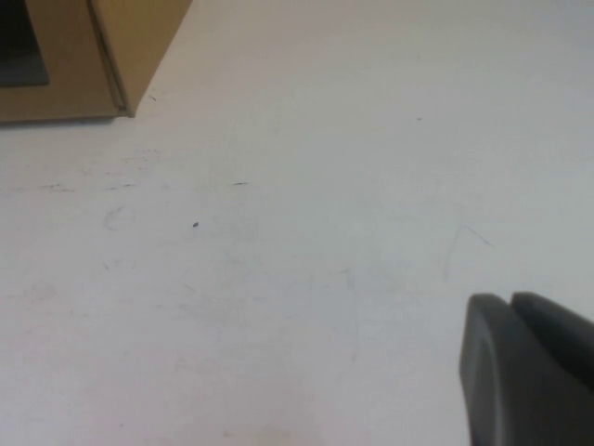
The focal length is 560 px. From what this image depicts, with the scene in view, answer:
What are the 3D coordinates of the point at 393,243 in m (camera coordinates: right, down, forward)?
(0.060, 0.008, 0.322)

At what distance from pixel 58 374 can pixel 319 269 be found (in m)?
0.14

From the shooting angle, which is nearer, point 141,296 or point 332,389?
point 332,389

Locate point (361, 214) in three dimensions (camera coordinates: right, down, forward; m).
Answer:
(0.044, -0.009, 0.344)

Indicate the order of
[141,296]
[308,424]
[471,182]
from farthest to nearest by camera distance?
[471,182], [141,296], [308,424]

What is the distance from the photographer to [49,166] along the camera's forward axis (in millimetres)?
417

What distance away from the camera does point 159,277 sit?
32.0 centimetres

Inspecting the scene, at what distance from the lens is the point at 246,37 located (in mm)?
562

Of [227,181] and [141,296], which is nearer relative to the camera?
[141,296]

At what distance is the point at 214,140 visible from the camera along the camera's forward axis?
0.42 meters

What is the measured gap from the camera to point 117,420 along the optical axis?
0.832ft

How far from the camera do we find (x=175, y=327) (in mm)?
291

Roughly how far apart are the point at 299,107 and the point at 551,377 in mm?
400

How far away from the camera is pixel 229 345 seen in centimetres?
27.9

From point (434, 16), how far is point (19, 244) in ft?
1.42

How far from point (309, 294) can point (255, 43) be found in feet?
1.10

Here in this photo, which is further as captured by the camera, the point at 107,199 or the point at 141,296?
the point at 107,199

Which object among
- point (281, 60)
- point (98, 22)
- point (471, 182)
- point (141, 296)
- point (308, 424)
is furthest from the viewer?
point (281, 60)

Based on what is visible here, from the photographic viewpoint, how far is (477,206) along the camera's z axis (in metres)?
0.34

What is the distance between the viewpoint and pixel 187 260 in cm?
32.7

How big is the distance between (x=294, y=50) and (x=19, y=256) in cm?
31.1

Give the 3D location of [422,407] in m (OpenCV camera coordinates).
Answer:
(0.058, 0.077, 0.245)

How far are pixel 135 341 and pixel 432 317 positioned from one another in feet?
0.49
